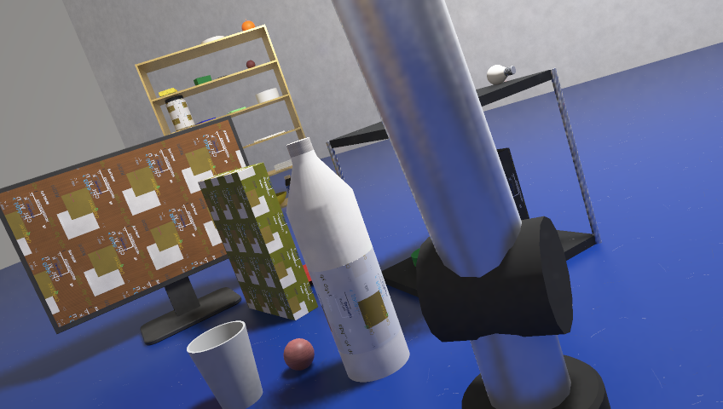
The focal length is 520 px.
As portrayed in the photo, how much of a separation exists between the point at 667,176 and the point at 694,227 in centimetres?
29.4

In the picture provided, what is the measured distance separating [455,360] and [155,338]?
719 millimetres

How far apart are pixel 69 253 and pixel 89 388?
285 millimetres

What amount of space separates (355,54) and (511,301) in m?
0.222

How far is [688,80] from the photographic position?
6.628ft

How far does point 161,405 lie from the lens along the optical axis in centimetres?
79.8

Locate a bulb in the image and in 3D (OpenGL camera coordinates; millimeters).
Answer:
[500, 73], at (222, 209, -837)

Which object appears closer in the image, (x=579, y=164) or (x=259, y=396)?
(x=259, y=396)

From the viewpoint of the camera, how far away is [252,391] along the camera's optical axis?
0.703 meters

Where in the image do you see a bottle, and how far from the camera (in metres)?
(344, 267), 0.629 metres

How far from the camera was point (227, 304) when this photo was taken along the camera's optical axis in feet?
3.812

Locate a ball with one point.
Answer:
(298,354)

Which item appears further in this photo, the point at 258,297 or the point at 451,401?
the point at 258,297

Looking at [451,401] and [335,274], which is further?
[335,274]

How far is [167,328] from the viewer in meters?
1.138

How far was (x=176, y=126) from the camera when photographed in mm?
2266

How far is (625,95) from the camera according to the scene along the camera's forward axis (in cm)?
220.0

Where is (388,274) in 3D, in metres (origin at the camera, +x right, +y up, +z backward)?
(0.050, -0.131, -0.978)

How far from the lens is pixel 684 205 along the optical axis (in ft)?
2.824

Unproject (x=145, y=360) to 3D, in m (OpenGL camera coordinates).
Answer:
(-0.421, -0.303, -1.020)

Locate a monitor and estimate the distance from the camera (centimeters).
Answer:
(126, 229), 113.9 centimeters
